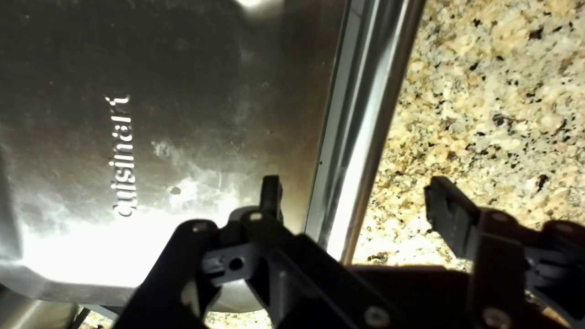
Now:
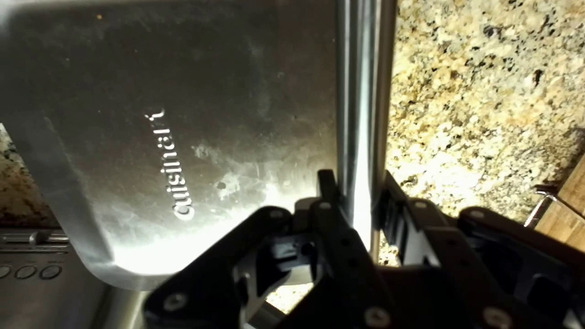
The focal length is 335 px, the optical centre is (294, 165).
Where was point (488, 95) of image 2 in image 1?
[484, 188]
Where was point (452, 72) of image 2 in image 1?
[450, 153]
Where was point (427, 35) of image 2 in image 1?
[431, 106]
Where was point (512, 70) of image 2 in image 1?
[516, 167]
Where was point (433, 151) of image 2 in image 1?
[411, 232]
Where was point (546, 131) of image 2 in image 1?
hidden
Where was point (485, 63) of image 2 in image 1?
[488, 152]
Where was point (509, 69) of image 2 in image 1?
[512, 166]
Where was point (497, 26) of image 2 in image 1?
[509, 117]
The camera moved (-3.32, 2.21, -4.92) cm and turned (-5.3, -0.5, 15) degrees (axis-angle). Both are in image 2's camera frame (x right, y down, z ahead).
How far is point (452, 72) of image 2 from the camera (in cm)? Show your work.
Match in image 1: (450, 153)
Lens distortion: small
Without the rotation = (450, 153) rotated by (5.3, 0.5, -15) degrees = (443, 81)
Shift in x = 443 - 452 = -9 px, too small to triangulate
Estimated depth ~ 39.9 cm
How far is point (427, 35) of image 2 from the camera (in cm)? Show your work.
Match in image 1: (431, 106)
Lens distortion: small
Without the rotation = (431, 106) rotated by (5.3, 0.5, -15) degrees = (413, 38)
Shift in x = 413 - 427 = -14 px
Pixels from centre = 413 - 294 = 119 px
Depth = (focal length * move right - pixels from centre * move ahead) / shift = (335 * (-3.32) - 119 * (-4.92)) / (-14) = (-1112.2 - (-585.48)) / (-14) = -526.72 / (-14) = 37.6 cm
